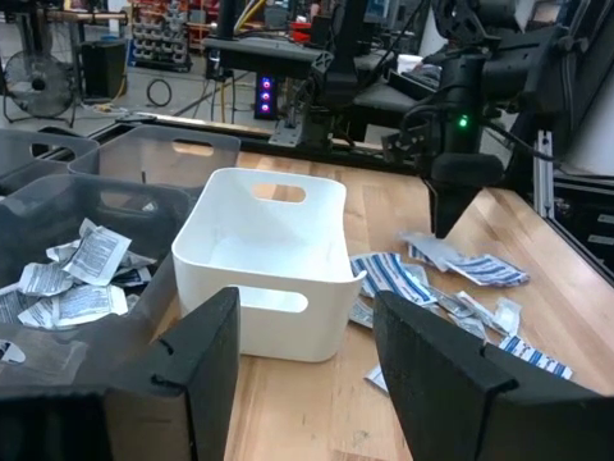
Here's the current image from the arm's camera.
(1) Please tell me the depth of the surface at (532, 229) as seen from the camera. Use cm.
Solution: 59.9 centimetres.
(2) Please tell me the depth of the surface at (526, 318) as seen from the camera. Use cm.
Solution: 42.1 centimetres.
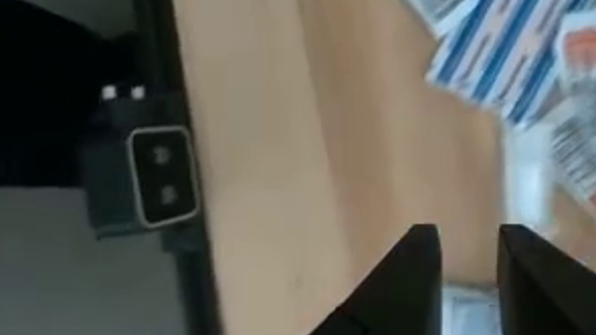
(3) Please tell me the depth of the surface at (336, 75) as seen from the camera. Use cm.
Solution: 31.2 centimetres.
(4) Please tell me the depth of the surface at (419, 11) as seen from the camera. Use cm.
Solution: 29.4 centimetres.
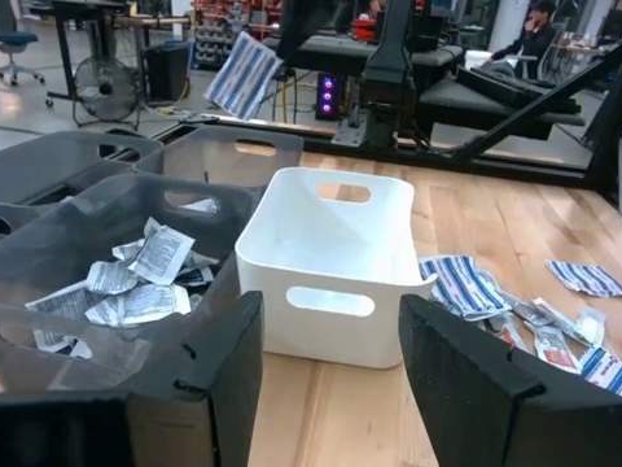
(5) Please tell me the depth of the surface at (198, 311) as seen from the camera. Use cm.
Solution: 27.6 centimetres.
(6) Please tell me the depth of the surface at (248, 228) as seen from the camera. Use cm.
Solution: 31.1 centimetres.
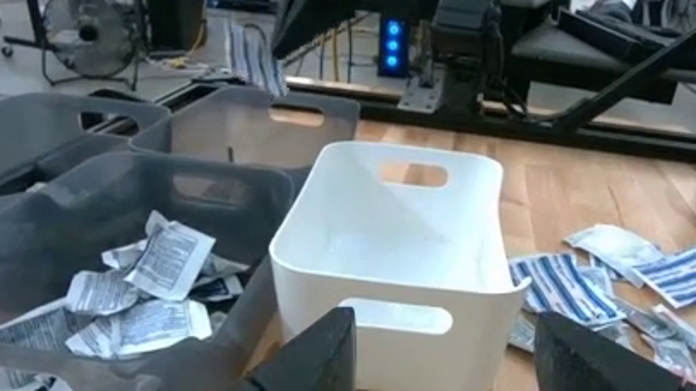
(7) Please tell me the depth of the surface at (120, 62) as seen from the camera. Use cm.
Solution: 365.3 centimetres.
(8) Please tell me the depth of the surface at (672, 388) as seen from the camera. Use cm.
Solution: 6.8 centimetres.
